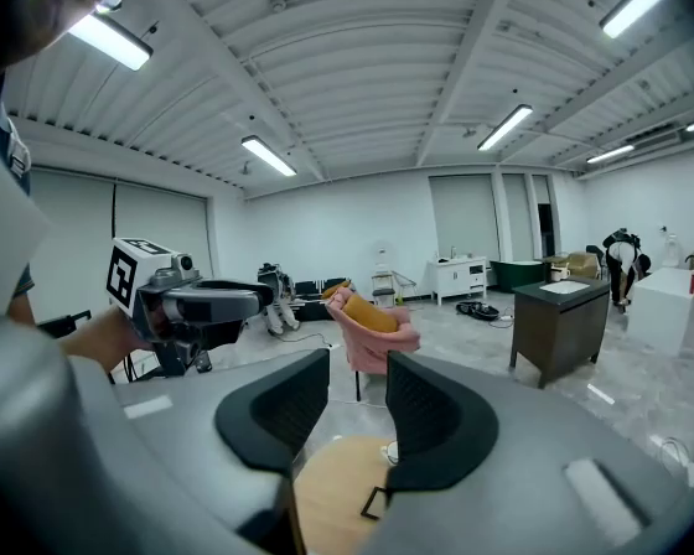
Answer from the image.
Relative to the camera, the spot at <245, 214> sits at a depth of 3.99 meters.
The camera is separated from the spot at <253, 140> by 1.59 meters.
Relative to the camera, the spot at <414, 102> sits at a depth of 1.59 meters.
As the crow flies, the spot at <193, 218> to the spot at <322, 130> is 2.76 meters.
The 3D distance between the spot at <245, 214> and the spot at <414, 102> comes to 4.02 meters.
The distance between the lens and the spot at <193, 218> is 2.84 meters.
